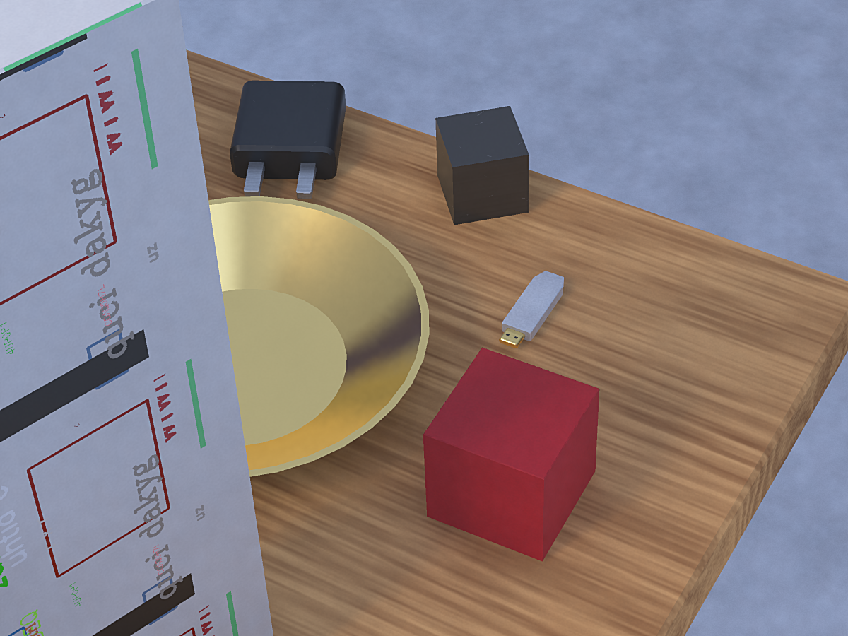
(1) Width across the plug seen at (287, 133), please. Answer in a sentence.
Solution: It measures about 46 mm.
(2) I'd like the distance from the camera to the plug seen at (287, 133). Tell me briefly.
Solution: About 824 mm.
